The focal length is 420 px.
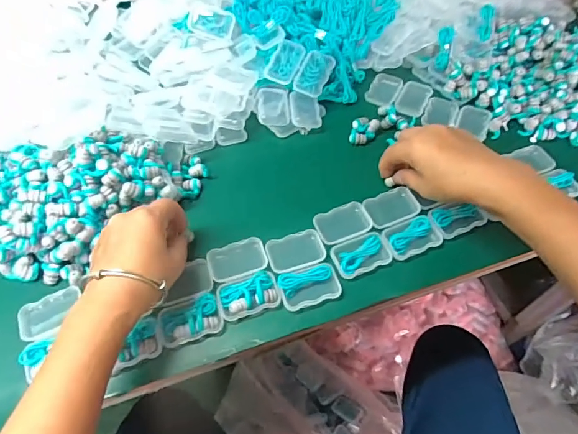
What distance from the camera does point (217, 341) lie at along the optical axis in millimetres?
379

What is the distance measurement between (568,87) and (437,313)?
2.040ft

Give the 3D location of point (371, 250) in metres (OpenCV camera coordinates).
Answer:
(0.082, 0.033, 0.419)

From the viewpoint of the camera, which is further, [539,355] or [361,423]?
[539,355]

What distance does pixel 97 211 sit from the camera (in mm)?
406

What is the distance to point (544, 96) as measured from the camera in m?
0.53

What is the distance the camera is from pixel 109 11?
2.070 feet

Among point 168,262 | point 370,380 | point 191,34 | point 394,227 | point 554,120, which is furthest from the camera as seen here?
point 370,380

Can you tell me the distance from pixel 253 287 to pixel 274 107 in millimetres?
240

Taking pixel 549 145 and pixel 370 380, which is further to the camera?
pixel 370 380

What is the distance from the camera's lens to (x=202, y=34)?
564 millimetres

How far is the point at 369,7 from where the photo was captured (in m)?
0.56

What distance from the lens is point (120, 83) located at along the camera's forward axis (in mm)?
530

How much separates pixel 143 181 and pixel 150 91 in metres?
0.15

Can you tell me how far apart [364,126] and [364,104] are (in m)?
0.06

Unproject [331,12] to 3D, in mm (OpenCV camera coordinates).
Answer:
(56, -271, 559)

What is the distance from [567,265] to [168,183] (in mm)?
365

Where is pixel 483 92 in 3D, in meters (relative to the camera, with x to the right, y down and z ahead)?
(0.249, -0.160, 0.542)

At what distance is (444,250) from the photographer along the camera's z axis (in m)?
0.42

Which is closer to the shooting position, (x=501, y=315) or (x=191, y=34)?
(x=191, y=34)

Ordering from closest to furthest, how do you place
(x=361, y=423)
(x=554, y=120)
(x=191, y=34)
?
(x=554, y=120), (x=191, y=34), (x=361, y=423)

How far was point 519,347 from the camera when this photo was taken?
1.04 metres

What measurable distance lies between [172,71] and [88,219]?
23.6cm
